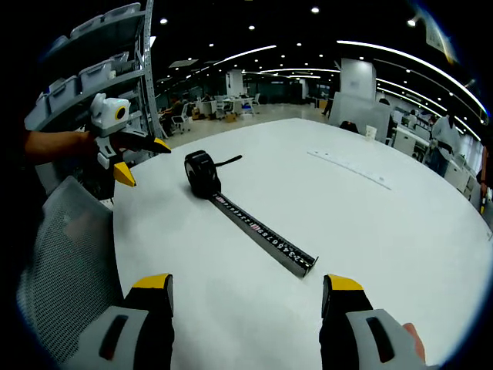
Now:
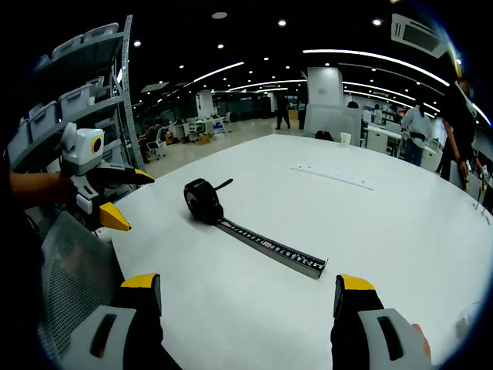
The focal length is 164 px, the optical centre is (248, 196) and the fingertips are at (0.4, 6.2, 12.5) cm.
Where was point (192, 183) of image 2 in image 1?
[192, 154]
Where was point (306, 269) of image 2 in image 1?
[291, 263]
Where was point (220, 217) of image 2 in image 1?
[216, 192]
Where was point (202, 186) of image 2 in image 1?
[200, 158]
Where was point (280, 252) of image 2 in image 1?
[266, 238]
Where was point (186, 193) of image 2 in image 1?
[186, 163]
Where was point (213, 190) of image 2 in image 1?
[213, 164]
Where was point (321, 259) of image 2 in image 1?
[310, 256]
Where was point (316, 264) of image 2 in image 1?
[304, 260]
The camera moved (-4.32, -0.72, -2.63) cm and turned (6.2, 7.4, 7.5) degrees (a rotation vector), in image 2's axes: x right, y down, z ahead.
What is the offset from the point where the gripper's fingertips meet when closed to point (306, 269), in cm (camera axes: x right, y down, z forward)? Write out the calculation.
Same point in image 1: (291, 263)
Lens distortion: too large to triangulate
Depth ≈ 21.3 cm
Right of the camera ≈ 8.5 cm
Down from the camera ≈ 10.7 cm
From the fingertips = (right, down, depth) − fingertips = (8.5, 10.7, 21.3) − (0.4, 6.2, 12.5) = (8.1, 4.5, 8.8) cm
If I closed now, would that point be between the fingertips? no
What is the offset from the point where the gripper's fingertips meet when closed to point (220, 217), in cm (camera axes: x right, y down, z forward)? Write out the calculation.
Same point in image 1: (216, 192)
Lens distortion: small
Without the rotation = (216, 192) rotated by (-6.2, -7.4, -7.5) degrees = (194, 216)
Disparity in x = 194 − 220 = -26 px
Pixels from centre = 194 − 248 = -54 px
Depth = (focal length × move right − pixels from centre × move ahead) ÷ disparity = (164 × (-4.32) − (-54) × (-2.63)) ÷ (-26) = (-708.48 − 142.02) ÷ (-26) = -850.5 ÷ (-26) = 32.7 cm
Right of the camera = (x − centre x) × depth ÷ focal length = (220 − 248) × 32.7 ÷ 164 = -5.6 cm
Down from the camera = (y − centre y) × depth ÷ focal length = (217 − 196) × 32.7 ÷ 164 = 4.2 cm
From the fingertips = (right, down, depth) − fingertips = (-5.6, 4.2, 32.7) − (0.4, 6.2, 12.5) = (-6.0, -2.0, 20.2) cm
If I closed now, would that point be between the fingertips? no
